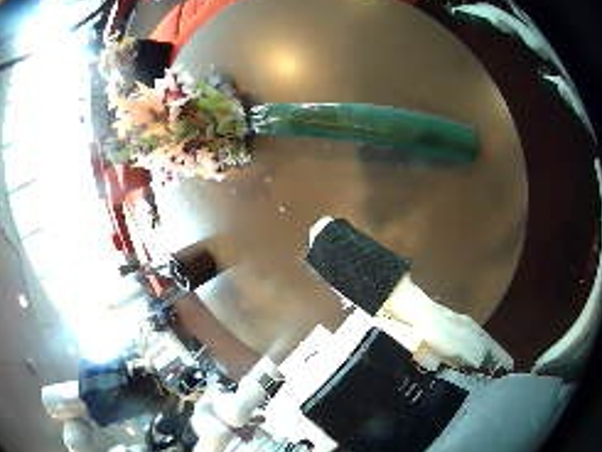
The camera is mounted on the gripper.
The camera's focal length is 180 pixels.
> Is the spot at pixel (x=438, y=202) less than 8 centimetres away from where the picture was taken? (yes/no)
no
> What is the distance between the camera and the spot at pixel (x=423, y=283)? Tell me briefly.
Looks like 22.5 centimetres.
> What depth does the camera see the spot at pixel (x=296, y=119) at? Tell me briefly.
About 17.4 centimetres.
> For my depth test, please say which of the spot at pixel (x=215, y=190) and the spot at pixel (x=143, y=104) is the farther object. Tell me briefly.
Looks like the spot at pixel (x=215, y=190).
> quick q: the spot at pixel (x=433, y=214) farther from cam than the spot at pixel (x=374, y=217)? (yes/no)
no
